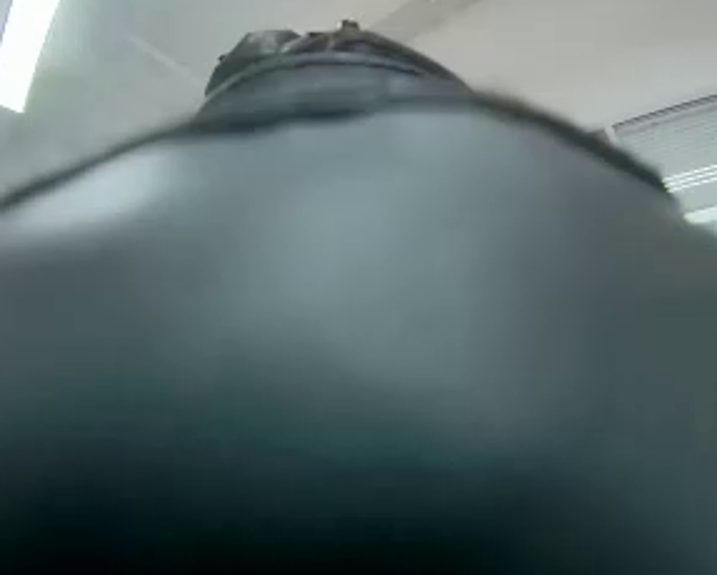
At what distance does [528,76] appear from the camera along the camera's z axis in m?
1.815

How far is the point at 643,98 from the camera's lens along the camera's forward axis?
1382 mm

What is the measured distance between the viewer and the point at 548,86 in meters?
1.719

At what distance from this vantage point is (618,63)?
4.934 ft

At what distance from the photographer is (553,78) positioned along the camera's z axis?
1.715 meters

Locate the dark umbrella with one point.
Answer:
(288, 561)

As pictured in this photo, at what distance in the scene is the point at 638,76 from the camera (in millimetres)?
1426
